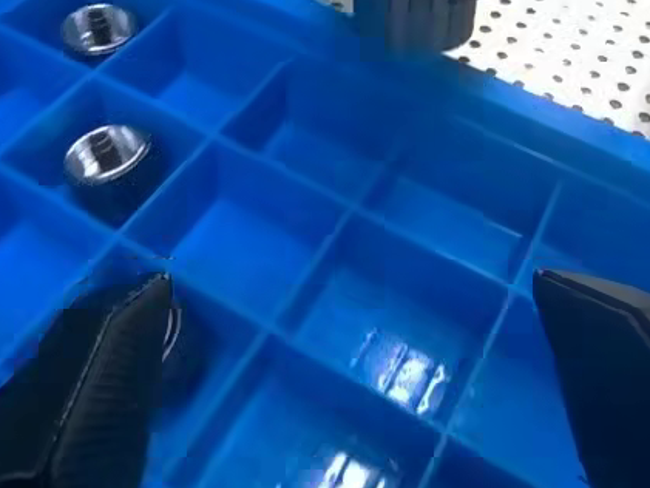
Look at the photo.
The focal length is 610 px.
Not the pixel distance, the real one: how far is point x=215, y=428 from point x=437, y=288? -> 8.7 centimetres
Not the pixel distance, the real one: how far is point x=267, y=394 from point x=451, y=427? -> 5.9 centimetres
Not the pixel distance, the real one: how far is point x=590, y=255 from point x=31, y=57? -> 23.2 centimetres
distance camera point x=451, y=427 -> 17.5 centimetres
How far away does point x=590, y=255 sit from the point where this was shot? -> 22.9 centimetres
